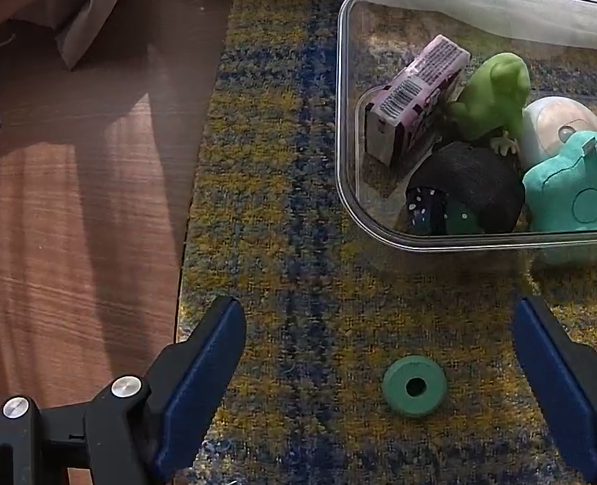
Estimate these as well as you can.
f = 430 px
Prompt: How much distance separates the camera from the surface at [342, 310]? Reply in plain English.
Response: The surface at [342, 310] sits about 234 mm away.

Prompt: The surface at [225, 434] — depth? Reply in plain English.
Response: I'd say 224 mm.

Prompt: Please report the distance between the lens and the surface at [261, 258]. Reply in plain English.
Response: The depth is 247 mm.

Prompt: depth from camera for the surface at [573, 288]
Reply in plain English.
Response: Close to 217 mm.

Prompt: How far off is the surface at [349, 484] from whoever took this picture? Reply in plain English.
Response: The surface at [349, 484] sits about 208 mm away.

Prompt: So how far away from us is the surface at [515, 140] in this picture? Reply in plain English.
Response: Roughly 227 mm from the viewpoint.

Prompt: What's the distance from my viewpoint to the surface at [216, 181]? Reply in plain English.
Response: Looks like 264 mm.

